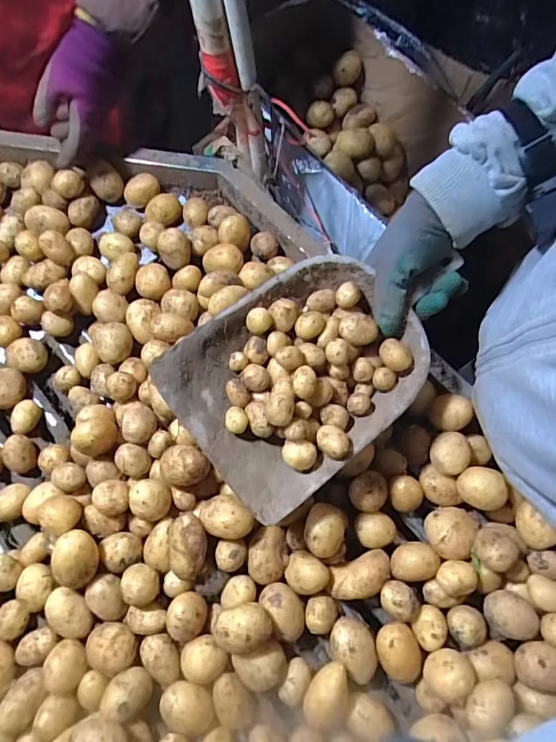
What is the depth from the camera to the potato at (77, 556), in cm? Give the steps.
Edges: (74, 529), (74, 590)
Actual size parallel to the image plane ≈ 6.0 cm
Apparent size = 590 − 529 = 61 px
Focal length ≈ 460 px
Distance = focal length × actual size / apparent size = 460 × 6.0 / 61 = 45.2 cm
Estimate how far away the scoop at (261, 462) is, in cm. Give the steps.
Edges: (212, 466), (415, 314)
Actual size parallel to the image plane ≈ 24.8 cm
Apparent size = √((415 − 212)² + (466 − 314)²) = 254 px
Distance = focal length × actual size / apparent size = 460 × 24.8 / 254 = 44.9 cm
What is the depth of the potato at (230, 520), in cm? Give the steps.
Edges: (199, 517), (253, 517)
Actual size parallel to the image plane ≈ 5.6 cm
Apparent size = 253 − 199 = 54 px
Distance = focal length × actual size / apparent size = 460 × 5.6 / 54 = 47.7 cm
